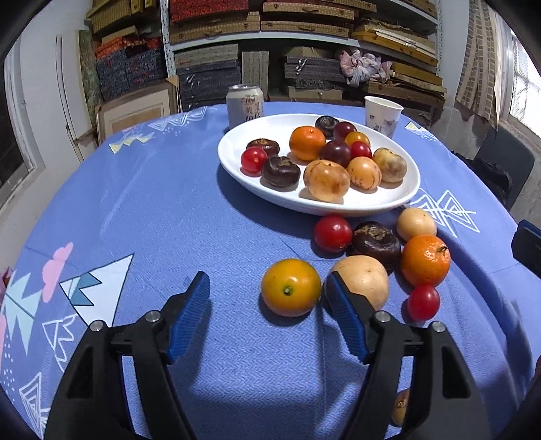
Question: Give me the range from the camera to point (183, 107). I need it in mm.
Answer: 1110

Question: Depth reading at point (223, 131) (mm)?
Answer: 360

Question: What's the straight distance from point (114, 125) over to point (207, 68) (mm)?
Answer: 697

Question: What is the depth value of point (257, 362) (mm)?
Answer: 107

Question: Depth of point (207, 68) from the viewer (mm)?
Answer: 958

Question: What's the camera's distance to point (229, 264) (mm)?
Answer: 159

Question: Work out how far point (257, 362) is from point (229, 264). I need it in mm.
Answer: 78

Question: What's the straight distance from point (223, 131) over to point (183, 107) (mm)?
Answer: 1046

